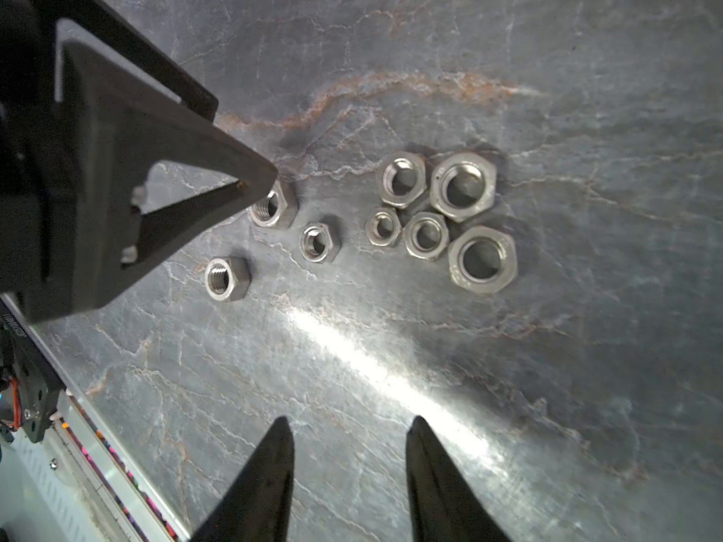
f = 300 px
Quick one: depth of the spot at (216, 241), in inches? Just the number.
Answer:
7.2
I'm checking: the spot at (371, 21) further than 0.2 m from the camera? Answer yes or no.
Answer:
no
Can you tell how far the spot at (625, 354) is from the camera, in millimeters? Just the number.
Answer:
111
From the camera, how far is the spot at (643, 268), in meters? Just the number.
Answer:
0.108
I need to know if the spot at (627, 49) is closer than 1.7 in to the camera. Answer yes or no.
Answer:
no
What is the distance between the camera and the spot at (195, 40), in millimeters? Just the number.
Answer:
181
